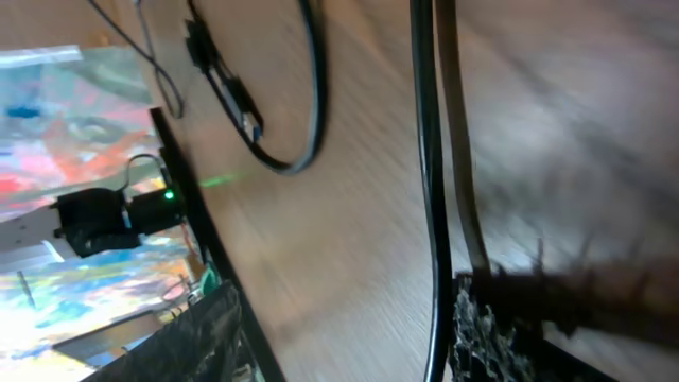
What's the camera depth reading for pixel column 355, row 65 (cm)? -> 9.9 centimetres.
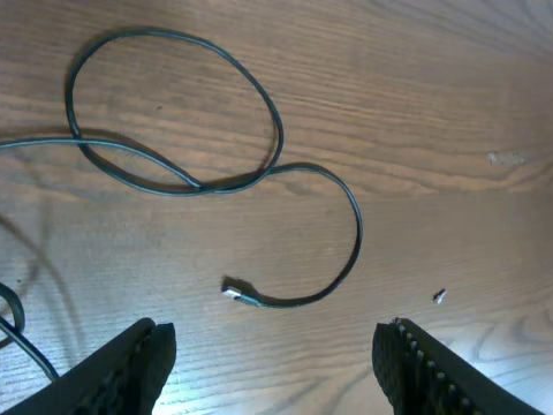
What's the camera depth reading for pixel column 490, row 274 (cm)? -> 49.6 centimetres.
